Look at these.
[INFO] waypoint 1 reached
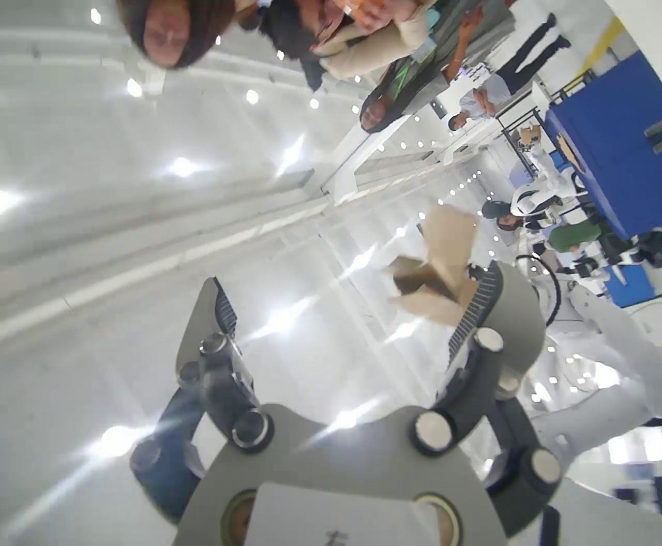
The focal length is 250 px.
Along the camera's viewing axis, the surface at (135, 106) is 3.0 metres out.
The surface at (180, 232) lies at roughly 3.6 metres from the camera.
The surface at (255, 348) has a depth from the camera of 3.5 metres.
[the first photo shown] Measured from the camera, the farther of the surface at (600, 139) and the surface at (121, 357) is the surface at (121, 357).
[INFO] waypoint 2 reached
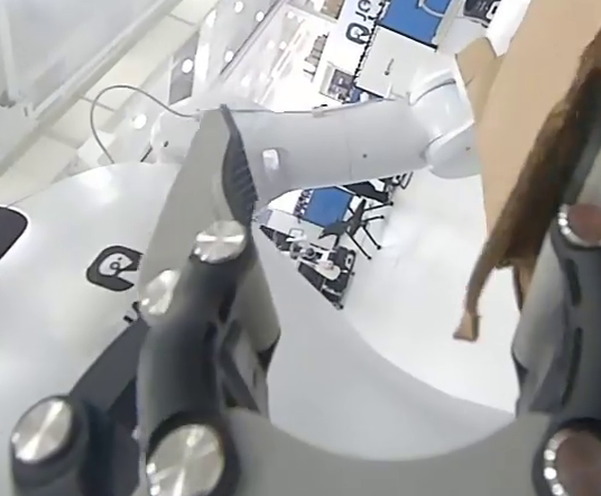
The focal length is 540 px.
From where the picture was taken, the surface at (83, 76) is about 4.8 metres away.
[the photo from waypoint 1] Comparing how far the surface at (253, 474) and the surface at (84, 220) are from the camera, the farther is the surface at (84, 220).
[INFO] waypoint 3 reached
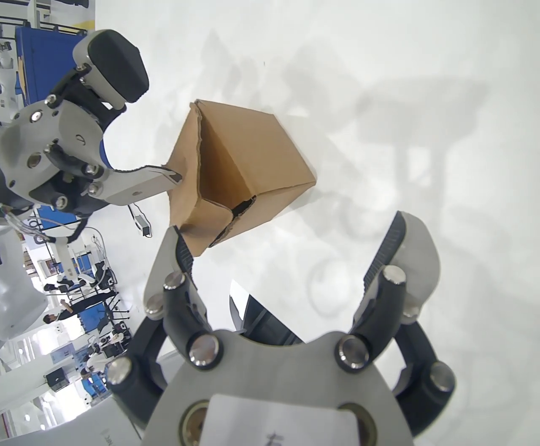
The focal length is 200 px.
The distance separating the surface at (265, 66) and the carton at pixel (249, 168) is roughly 0.1 metres.
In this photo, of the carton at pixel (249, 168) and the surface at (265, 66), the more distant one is the surface at (265, 66).
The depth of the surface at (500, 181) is 0.1 metres.
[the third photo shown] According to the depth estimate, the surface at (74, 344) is 3.3 metres from the camera.
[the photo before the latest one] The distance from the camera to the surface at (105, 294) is 0.4 metres.
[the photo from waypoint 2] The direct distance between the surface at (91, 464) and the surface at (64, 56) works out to 5.2 metres.
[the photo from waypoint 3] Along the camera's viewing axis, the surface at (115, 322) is 3.7 metres out.
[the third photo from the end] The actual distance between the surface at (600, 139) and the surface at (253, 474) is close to 1.4 metres.
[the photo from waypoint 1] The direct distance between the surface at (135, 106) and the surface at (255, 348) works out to 3.7 metres.
